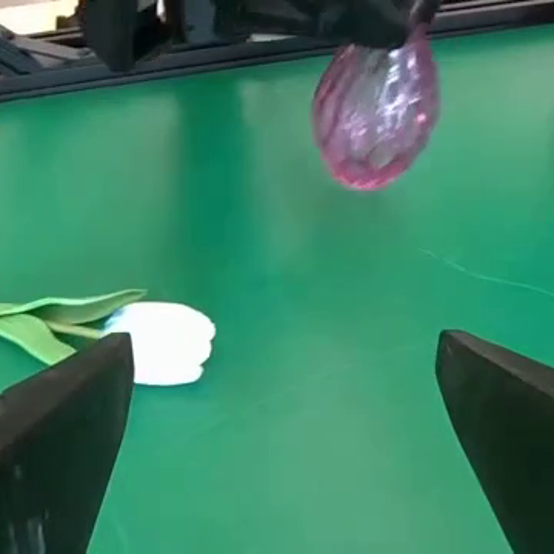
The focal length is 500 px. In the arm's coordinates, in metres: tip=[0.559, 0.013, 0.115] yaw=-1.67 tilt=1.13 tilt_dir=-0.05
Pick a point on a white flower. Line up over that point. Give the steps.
White flower: pixel (170, 330)
Where the gripper would land: (287, 521)
Gap right in the image: about -0.045 m
Gap up in the image: about 0.070 m
Image right, in the arm's axes = (cos(yaw), sin(yaw)) = (cos(-1.67), sin(-1.67)) = (-0.099, -0.995)
Image up, in the arm's axes = (-sin(yaw), cos(yaw)) = (0.995, -0.099)
Move = gap right * image right + gap up * image up = -0.045 * (-0.099, -0.995) + 0.070 * (0.995, -0.099) = (0.074, 0.038) m
Goal = tip + move = (0.559, 0.013) + (0.074, 0.038) = (0.633, 0.051) m
Length of the move = sqrt(0.074^2 + 0.038^2) = 0.083 m
Already lined up (within 0.02 m)? 0.083 >= 0.02, so no
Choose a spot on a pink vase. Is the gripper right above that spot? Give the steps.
Pink vase: pixel (376, 102)
Where the gripper would land: (287, 521)
Gap right in the image: about 0.050 m
Gap up in the image: about 0.143 m
Image right, in the arm's axes = (cos(yaw), sin(yaw)) = (cos(-1.67), sin(-1.67)) = (-0.099, -0.995)
Image up, in the arm's axes = (-sin(yaw), cos(yaw)) = (0.995, -0.099)
Move = gap right * image right + gap up * image up = 0.050 * (-0.099, -0.995) + 0.143 * (0.995, -0.099) = (0.137, -0.064) m
Goal = tip + move = (0.559, 0.013) + (0.137, -0.064) = (0.696, -0.051) m
Length of the move = sqrt(0.137^2 + (-0.064)^2) = 0.151 m
Lined up (within 0.02 m)? 0.151 >= 0.02, so no
